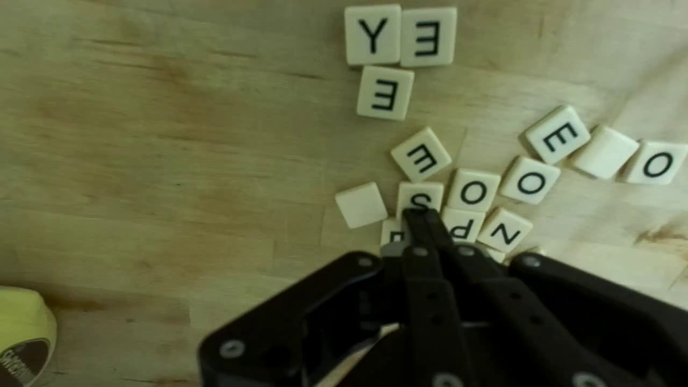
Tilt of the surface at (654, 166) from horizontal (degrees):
1
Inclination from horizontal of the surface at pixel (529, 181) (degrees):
0
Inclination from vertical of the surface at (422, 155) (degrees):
87
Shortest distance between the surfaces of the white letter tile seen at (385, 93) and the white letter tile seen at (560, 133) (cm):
4.8
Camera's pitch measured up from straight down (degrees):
32
